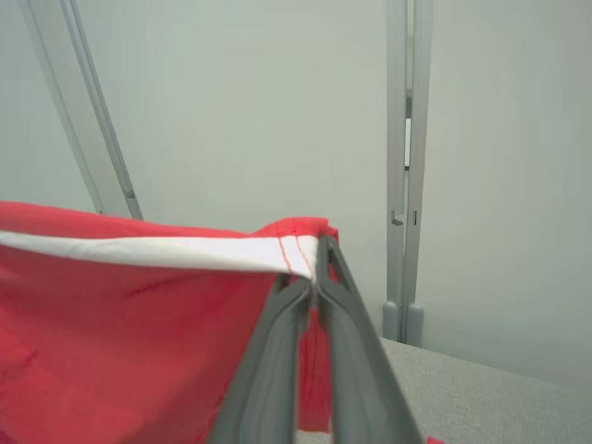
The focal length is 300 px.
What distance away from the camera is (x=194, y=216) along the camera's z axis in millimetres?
890

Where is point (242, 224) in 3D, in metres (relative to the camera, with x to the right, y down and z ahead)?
(-0.140, 0.006, 0.821)

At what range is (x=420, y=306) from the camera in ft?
2.26

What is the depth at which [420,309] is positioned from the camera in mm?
688

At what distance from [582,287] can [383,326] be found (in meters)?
0.40

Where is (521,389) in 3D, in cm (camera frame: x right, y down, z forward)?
(29.4, 21.9, 38.2)

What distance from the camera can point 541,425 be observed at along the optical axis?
0.34 meters

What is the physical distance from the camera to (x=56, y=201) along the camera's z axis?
87.1 cm

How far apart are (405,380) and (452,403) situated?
61mm

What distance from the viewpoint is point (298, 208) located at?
0.72m

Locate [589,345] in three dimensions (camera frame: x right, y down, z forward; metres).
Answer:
(0.579, 0.244, 0.567)

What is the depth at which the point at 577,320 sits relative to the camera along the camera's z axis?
1.834 feet

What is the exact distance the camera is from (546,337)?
23.67 inches

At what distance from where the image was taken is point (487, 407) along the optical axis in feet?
1.19
